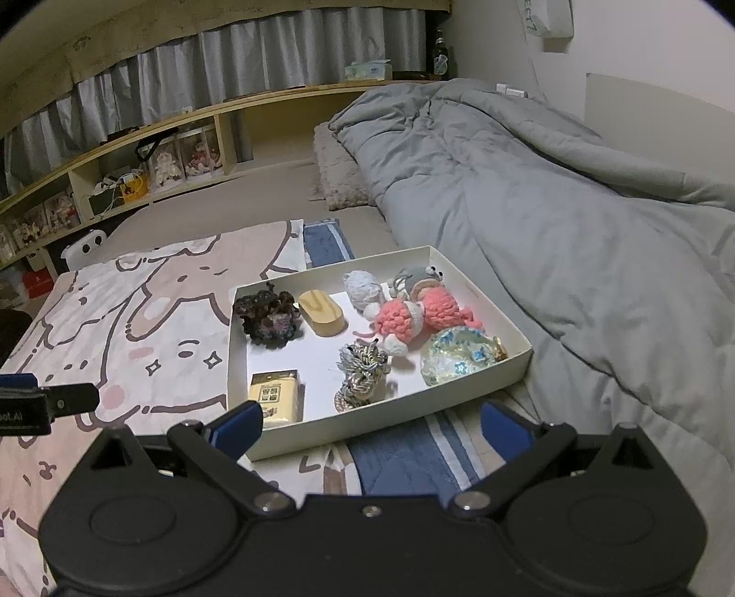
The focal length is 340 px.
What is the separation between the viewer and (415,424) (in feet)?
1.119

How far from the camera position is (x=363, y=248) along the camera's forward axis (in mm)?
684

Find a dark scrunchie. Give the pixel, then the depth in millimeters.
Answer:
[269,317], 427 millimeters

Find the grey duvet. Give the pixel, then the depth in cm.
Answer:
[574, 221], 37.4 cm

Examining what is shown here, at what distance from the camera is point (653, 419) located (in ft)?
0.666

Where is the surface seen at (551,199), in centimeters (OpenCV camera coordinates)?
(25.7, -17.7, 43.2)

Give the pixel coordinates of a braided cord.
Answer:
(361,374)

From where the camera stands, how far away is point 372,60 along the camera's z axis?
1.175 metres

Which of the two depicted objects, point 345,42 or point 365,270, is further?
point 345,42

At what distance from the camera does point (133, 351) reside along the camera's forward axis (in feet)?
1.462

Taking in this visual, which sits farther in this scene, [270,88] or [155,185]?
[270,88]

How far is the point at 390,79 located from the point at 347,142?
56.3 cm

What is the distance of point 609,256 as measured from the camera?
1.039 ft

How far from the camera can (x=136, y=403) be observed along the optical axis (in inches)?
14.47

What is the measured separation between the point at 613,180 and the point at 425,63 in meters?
1.208

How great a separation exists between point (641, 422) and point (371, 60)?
1.566 metres

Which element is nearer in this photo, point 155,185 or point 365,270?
point 365,270

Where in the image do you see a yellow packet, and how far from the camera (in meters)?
[274,397], 0.338 meters

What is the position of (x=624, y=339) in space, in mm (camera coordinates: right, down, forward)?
(220, 17, 244)

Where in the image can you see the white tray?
(519, 356)

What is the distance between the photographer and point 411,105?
811 millimetres

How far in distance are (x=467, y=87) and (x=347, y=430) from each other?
3.192 ft

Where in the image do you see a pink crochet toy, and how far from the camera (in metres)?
[414,317], 0.404 metres
